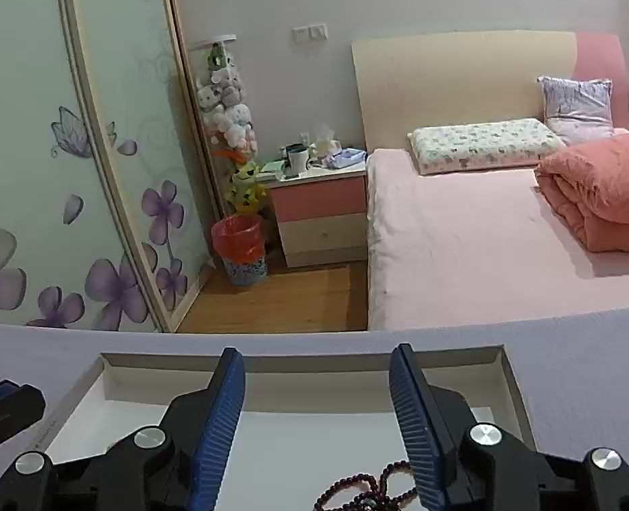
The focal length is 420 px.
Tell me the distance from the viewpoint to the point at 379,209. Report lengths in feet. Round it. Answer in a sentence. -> Measured from the camera, the point at 379,209 is 5 feet away.
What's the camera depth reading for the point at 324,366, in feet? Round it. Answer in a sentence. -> From the lens, the point at 324,366 is about 1 foot away.
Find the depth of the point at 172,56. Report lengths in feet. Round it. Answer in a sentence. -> Relative to the camera, the point at 172,56 sits at a depth of 6 feet.
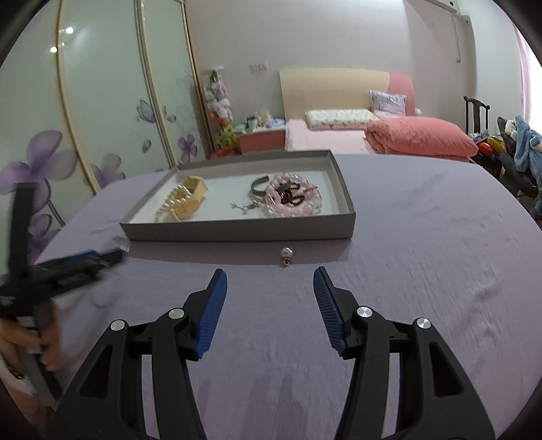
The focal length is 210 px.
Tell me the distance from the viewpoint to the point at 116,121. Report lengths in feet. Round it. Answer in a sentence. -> Measured from the camera, the point at 116,121 is 3 feet away.
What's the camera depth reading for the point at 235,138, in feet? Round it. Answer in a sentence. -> From the lens, the point at 235,138 is about 7 feet away.
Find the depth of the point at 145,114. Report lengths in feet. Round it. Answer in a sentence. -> Relative to the camera, the point at 145,114 sits at a depth of 4 feet.
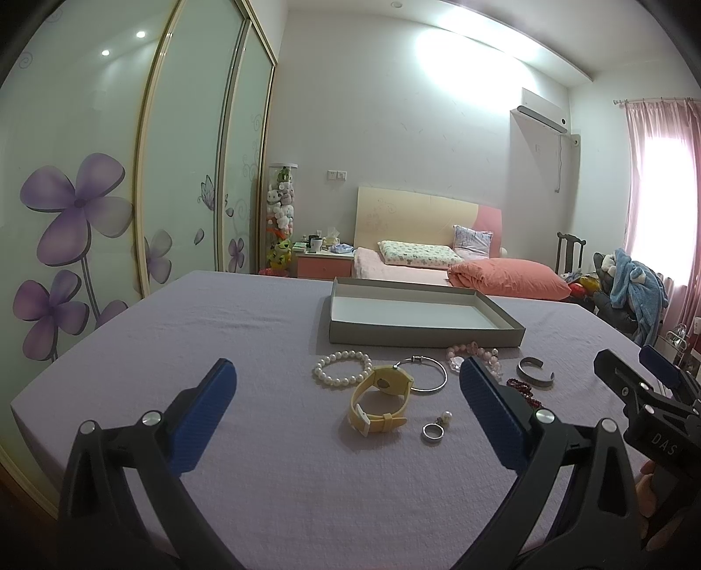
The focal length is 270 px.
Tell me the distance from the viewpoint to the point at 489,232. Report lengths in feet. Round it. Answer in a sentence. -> Measured from the camera, the point at 489,232 is 8 feet away.
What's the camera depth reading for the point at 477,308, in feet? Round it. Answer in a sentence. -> From the lens, the point at 477,308 is about 2 feet away.
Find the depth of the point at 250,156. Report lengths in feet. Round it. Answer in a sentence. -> Relative to the camera, the point at 250,156 sits at a depth of 6 feet.
